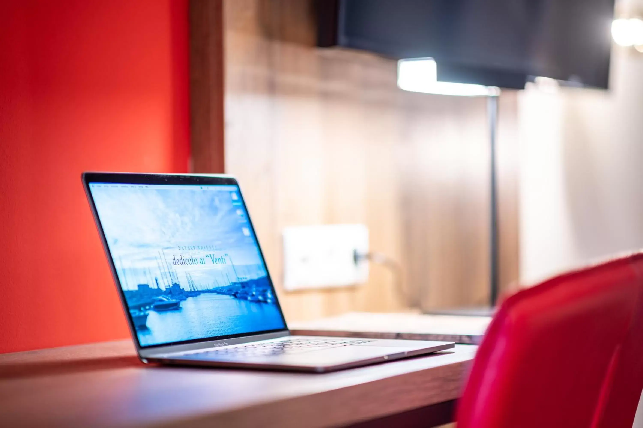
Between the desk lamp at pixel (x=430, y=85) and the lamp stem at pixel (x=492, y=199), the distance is 0.2 m.
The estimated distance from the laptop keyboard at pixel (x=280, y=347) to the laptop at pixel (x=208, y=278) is 0.1 m.
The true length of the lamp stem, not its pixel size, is 0.3 m.
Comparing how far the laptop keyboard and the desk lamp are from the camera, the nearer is the laptop keyboard.
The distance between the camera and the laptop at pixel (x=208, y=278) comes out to 1.3 m.
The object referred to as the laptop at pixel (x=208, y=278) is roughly 0.4 m long.
